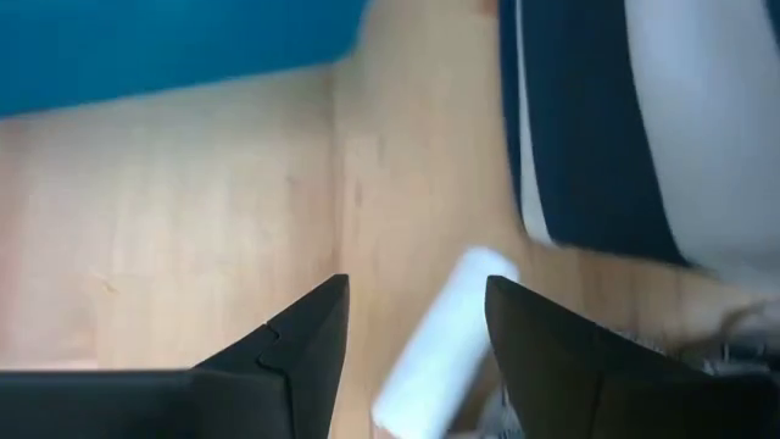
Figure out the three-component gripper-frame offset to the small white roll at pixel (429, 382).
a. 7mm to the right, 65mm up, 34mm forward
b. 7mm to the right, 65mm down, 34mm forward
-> b.
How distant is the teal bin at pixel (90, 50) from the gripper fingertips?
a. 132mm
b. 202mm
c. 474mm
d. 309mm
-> a.
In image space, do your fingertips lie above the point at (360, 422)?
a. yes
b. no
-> a.
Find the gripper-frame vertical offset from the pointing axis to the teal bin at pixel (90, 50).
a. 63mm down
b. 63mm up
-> b.
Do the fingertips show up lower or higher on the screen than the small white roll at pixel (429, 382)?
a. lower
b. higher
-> b.
